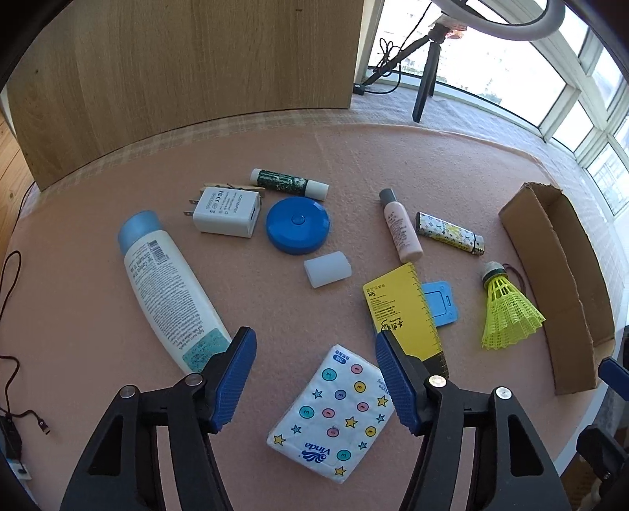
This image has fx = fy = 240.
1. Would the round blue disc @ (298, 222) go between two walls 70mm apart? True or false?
true
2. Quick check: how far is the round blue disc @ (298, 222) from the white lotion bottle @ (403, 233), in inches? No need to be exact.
3in
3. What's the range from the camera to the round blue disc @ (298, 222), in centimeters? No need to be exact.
18cm
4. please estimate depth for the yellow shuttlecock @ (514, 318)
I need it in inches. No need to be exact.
5in
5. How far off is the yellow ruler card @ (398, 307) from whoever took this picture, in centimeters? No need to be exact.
17cm
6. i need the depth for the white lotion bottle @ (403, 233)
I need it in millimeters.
185mm
